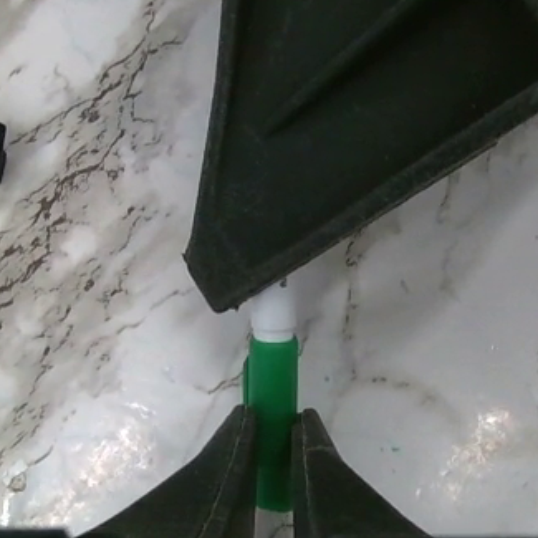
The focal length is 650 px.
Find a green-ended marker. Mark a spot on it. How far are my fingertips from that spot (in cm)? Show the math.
Where the fingertips would meet: at (276, 426), depth ≈ 14.9 cm
Green-ended marker: at (272, 368), depth ≈ 14.2 cm
Forward = object depth - fingertip depth = 14.2 - 14.9 = -0.7 cm
Right of the fingertips ≈ -0.1 cm
Down from the fingertips ≈ -1.3 cm
Total distance = √(forward² + right² + down²) = √((-0.7)² + (-0.1)² + (-1.3)²) = 1.5 cm
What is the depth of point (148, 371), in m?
0.16
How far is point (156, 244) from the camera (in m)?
0.17
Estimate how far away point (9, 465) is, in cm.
15.6
